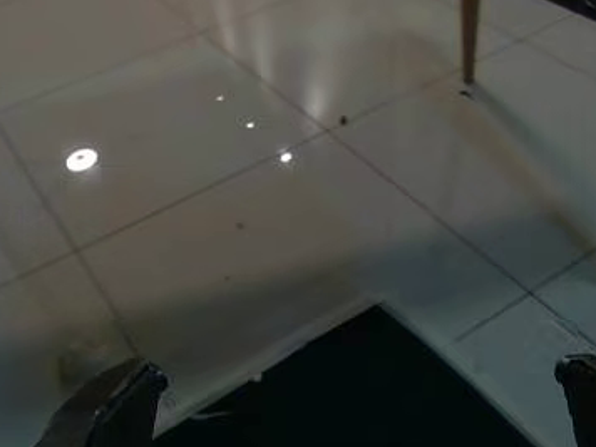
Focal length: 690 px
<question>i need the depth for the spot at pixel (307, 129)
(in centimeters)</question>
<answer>Roughly 136.8 centimeters from the viewpoint.</answer>
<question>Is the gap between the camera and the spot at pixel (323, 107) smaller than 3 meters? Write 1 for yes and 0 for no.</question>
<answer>1</answer>
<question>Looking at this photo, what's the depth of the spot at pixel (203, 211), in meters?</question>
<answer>Somewhere near 1.214 meters.</answer>
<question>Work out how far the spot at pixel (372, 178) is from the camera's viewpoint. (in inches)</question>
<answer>About 49.1 inches from the camera.</answer>
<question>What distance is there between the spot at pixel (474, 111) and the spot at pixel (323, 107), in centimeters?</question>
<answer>That's roughly 29.9 centimeters.</answer>
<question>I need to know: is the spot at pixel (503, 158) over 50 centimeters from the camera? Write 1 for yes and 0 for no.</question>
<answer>1</answer>
